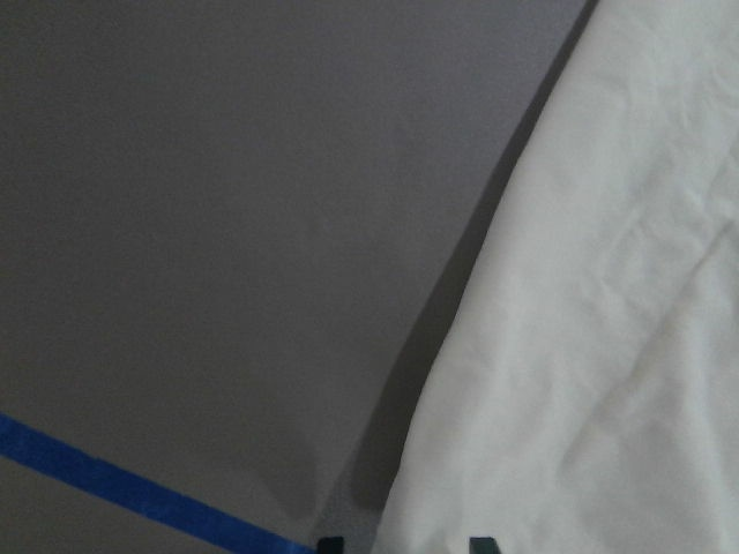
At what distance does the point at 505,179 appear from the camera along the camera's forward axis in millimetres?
173

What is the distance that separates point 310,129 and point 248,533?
12.2cm

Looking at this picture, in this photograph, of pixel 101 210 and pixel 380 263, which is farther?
pixel 380 263

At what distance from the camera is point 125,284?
0.147 m

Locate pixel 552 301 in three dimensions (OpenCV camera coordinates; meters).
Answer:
(0.061, 0.007, 0.181)

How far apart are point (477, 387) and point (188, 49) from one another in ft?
0.434

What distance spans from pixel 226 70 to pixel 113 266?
0.062 metres

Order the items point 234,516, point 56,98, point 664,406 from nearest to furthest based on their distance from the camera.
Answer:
point 56,98
point 234,516
point 664,406

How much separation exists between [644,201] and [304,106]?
121 mm

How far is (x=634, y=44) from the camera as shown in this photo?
0.591 feet

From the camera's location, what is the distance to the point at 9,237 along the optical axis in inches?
5.47

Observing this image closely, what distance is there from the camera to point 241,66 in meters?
0.149

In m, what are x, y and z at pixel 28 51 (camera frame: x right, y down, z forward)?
(-0.087, -0.058, 0.136)

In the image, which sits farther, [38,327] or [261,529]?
[261,529]

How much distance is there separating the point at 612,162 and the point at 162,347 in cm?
15.6

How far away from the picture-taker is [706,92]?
0.189m

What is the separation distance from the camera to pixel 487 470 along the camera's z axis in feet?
0.580

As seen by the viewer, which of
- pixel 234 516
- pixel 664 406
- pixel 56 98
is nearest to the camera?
pixel 56 98

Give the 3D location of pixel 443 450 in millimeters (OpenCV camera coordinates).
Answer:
(24, 55, 172)

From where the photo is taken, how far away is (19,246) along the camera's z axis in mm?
140

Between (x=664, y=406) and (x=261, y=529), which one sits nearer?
(x=261, y=529)

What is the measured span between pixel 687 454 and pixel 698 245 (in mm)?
74

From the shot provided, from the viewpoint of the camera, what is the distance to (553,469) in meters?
0.184
